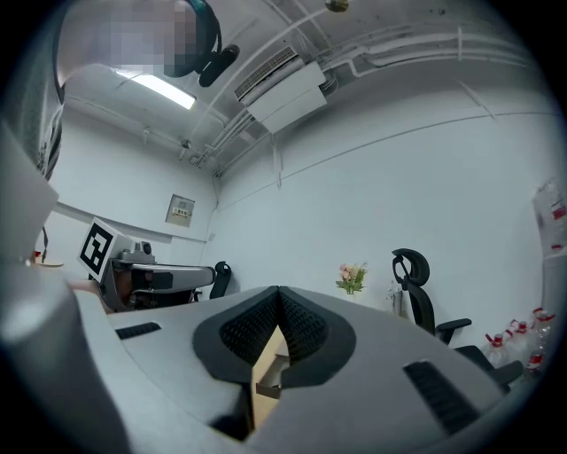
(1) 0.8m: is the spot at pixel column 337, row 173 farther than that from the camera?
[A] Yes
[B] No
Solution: A
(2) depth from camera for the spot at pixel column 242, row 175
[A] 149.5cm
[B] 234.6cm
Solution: B
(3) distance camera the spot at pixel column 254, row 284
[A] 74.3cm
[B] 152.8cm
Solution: B
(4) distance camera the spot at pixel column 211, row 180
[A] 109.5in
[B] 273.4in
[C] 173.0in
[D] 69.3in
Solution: A
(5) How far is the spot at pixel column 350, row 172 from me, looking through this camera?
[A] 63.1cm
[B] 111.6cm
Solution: B
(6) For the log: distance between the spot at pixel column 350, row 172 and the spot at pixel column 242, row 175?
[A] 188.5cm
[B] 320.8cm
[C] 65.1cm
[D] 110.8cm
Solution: A
